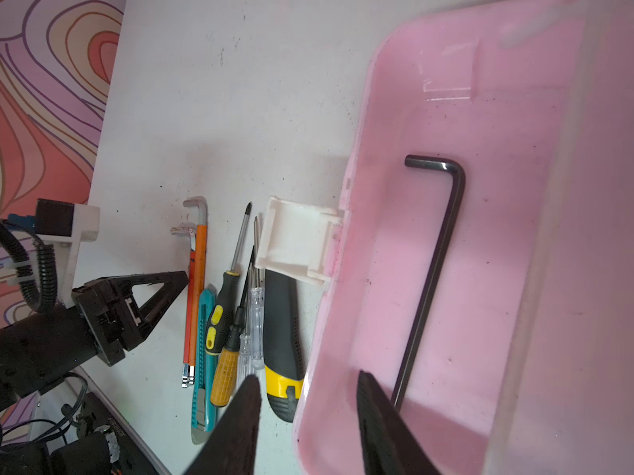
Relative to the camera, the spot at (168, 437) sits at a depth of 33cm.
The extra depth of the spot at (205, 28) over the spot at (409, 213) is 15cm.
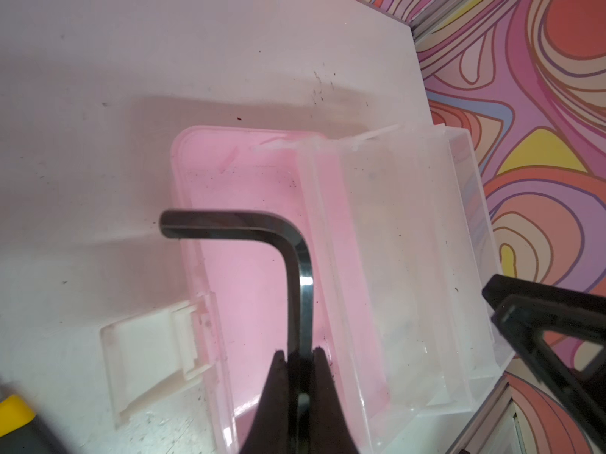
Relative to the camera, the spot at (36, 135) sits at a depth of 18cm.
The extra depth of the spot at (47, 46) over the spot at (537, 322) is 7cm.
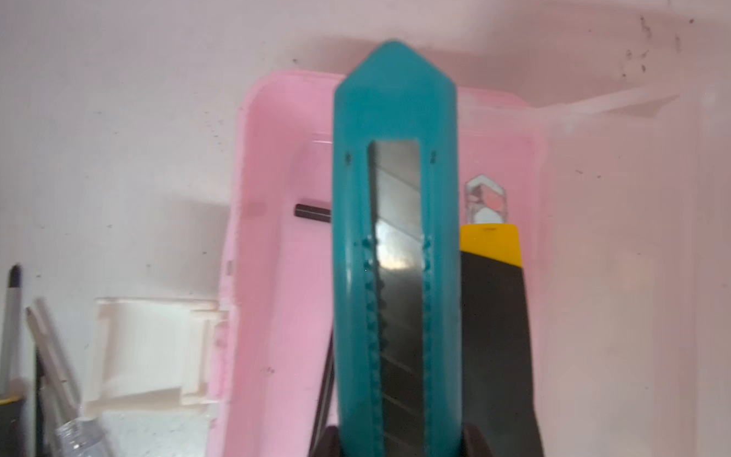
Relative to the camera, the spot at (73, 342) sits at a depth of 25cm.
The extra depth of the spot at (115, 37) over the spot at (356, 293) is 19cm.
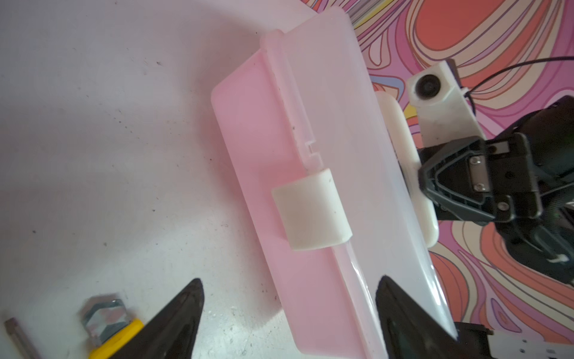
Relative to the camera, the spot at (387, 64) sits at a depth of 61cm.
